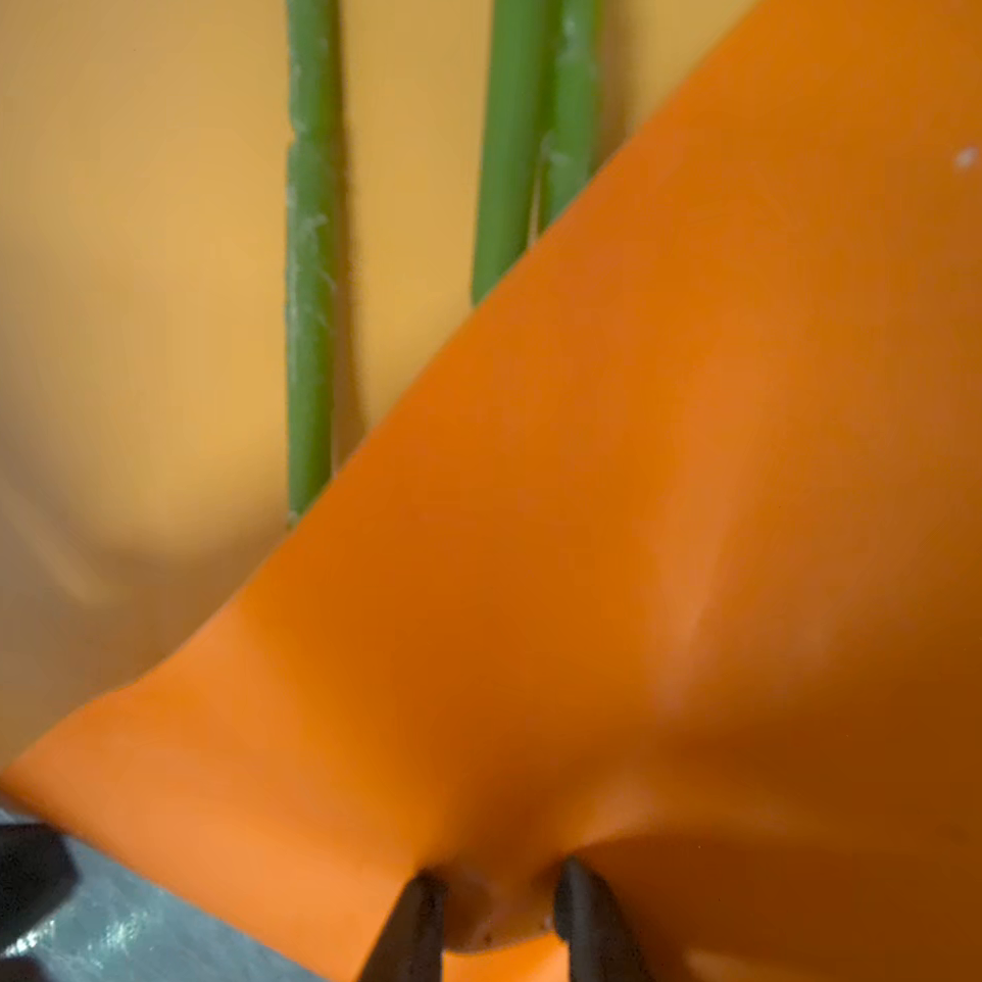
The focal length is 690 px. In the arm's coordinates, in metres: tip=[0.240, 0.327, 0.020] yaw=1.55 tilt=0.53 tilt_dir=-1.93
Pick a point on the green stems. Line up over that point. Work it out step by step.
Green stems: at (307, 250)
Where the gripper would land: (494, 916)
Gap right in the image ≈ -0.028 m
Gap up in the image ≈ 0.081 m
Image right, in the arm's axes = (cos(yaw), sin(yaw)) = (cos(1.55), sin(1.55)) = (0.021, 1.000)
Image up, in the arm's axes = (-sin(yaw), cos(yaw)) = (-1.000, 0.021)
Move = gap right · image right + gap up · image up = -0.028 · (0.021, 1.000) + 0.081 · (-1.000, 0.021) = (-0.082, -0.026) m
Target = tip + move = (0.240, 0.327) + (-0.082, -0.026) = (0.158, 0.301) m
Length of the move = √((-0.082)² + (-0.026)²) = 0.086 m
Lined up already (within 0.02 m)? 0.086 ≥ 0.02, so no
